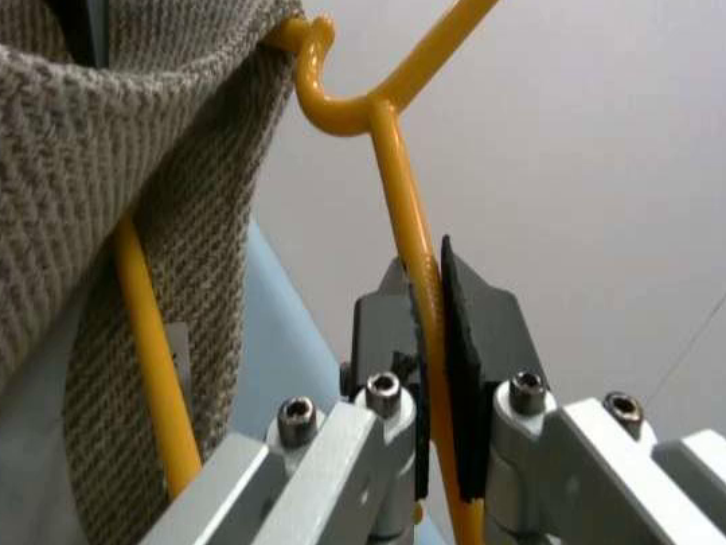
distance camera the surface at [231, 240]
=> 16.9 cm
Determine whether the surface at [414, 280] is positioned farther from the camera than the surface at [174, 295].
=> No
Work out how far the surface at [424, 65] is from the camera's viewpoint.
=> 14.5 cm
Of the surface at [387, 171] and the surface at [202, 324], which sits deeper in the scene?
=> The surface at [202, 324]
